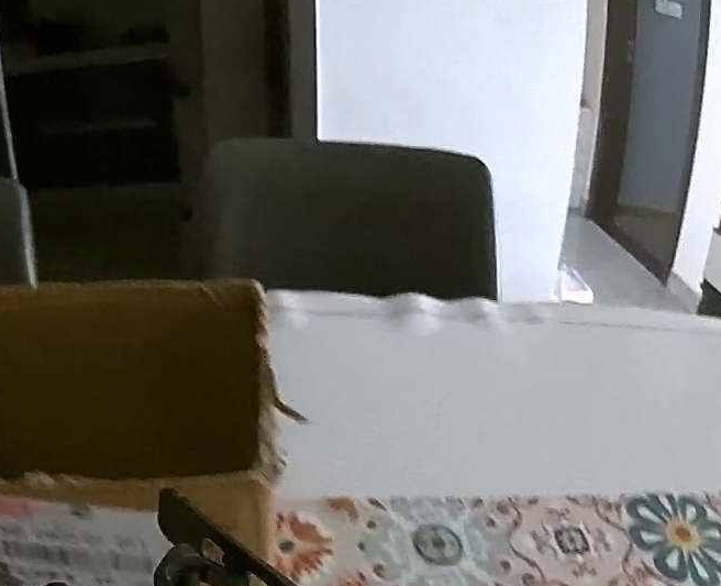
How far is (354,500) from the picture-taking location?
41.6 cm

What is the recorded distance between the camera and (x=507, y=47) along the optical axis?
1.434m

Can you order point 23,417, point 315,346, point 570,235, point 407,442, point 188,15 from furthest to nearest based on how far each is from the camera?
point 570,235 → point 188,15 → point 315,346 → point 407,442 → point 23,417

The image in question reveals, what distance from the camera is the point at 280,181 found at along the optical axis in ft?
2.770

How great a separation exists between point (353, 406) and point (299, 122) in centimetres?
103.3

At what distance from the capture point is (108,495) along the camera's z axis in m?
0.192

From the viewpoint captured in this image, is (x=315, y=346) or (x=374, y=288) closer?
(x=315, y=346)

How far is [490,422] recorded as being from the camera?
1.678 ft

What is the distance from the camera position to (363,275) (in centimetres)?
85.2

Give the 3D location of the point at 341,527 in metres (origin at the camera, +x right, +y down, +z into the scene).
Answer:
(-0.009, 0.140, 0.393)

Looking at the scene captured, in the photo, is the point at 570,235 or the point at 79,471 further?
the point at 570,235

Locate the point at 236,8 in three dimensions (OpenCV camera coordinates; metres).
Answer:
(-0.252, -0.695, 1.520)

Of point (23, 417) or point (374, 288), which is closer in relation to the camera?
point (23, 417)

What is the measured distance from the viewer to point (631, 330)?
27.40 inches

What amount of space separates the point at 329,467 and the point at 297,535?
69 mm

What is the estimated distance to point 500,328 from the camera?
2.167 feet

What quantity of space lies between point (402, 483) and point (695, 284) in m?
2.731

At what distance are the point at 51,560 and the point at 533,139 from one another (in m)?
1.502

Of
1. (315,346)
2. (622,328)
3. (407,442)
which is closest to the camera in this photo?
(407,442)

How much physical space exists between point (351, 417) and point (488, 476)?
0.369ft

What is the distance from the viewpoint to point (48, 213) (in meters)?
3.017

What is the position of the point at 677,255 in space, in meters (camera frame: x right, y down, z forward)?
(1.464, -0.242, 2.887)

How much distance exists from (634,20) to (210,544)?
398.6 cm
